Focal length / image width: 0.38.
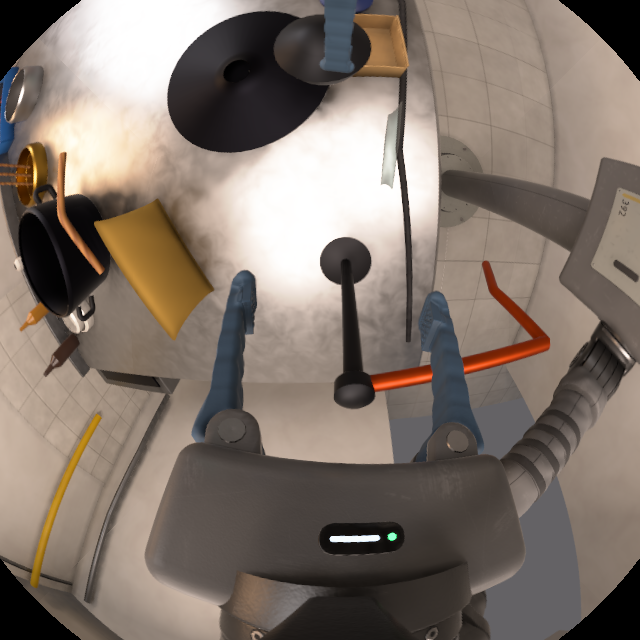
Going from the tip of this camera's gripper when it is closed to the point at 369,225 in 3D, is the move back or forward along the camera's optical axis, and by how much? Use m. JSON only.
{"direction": "forward", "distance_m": 0.316}

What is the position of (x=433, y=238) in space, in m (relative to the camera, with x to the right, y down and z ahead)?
(0.263, -0.189, 0.492)

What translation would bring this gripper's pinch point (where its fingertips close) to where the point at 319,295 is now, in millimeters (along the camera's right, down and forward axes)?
(-17, -45, 428)

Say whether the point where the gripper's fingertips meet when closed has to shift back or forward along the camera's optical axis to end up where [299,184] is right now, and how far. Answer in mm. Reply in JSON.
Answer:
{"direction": "forward", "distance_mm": 273}

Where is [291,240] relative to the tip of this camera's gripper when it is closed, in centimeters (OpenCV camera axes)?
(-8.0, -16.4, 34.8)

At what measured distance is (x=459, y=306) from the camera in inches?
60.79

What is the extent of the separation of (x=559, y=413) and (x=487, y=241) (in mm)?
1425

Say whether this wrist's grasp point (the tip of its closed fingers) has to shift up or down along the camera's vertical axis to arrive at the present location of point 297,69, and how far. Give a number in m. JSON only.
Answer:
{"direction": "up", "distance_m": 0.279}

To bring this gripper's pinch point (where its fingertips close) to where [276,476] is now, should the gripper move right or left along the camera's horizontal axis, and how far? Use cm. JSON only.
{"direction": "left", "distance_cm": 2.6}

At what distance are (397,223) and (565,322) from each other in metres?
1.631

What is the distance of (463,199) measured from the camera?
32.69 inches

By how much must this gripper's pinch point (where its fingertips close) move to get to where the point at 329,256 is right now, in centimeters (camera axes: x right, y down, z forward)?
(0.6, -12.7, 35.4)

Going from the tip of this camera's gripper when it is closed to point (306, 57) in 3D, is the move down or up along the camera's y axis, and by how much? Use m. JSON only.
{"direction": "up", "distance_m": 0.281}

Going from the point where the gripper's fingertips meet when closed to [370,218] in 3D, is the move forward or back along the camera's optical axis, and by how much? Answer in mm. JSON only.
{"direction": "forward", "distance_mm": 307}

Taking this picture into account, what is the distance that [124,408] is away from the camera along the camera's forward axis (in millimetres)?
1488

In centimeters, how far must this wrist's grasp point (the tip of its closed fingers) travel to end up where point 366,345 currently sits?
53.5

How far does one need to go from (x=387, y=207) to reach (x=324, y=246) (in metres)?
0.167

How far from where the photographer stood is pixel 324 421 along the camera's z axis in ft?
5.094

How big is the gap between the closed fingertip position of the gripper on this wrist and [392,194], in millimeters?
393

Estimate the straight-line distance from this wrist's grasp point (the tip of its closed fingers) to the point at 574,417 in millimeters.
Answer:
393
